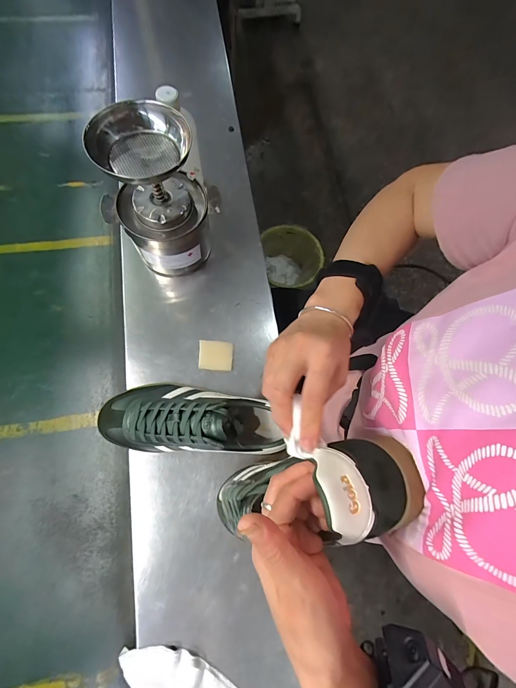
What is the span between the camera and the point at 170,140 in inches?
16.34

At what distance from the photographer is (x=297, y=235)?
52.97 inches

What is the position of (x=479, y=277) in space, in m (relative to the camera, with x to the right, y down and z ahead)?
(0.189, -0.057, 0.262)

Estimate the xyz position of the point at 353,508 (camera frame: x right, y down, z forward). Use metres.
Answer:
(0.068, 0.116, 0.218)

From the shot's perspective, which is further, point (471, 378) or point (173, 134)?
point (173, 134)

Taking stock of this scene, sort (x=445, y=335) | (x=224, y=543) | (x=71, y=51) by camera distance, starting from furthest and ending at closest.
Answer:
(x=71, y=51), (x=224, y=543), (x=445, y=335)

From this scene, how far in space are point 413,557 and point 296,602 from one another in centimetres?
12.1

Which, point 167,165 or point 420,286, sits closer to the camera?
point 167,165

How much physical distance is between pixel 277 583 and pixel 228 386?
1.157ft

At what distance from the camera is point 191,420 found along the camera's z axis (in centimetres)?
41.8

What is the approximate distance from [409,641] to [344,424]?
25.0 cm

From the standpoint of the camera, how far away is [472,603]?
209 millimetres

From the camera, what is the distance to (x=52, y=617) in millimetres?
444

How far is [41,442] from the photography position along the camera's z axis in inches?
20.34

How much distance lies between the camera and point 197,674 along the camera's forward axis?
1.353 feet

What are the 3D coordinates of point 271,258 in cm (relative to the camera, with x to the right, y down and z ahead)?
(6.1, -39.0, 140.3)

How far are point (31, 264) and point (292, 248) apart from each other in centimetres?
104.5

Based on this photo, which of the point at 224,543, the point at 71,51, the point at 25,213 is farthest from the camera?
the point at 71,51

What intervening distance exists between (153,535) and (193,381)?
0.238 m

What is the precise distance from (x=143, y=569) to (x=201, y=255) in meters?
0.510

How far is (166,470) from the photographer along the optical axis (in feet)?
1.581

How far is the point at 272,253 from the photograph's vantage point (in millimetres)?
1439

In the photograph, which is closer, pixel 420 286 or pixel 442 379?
pixel 442 379
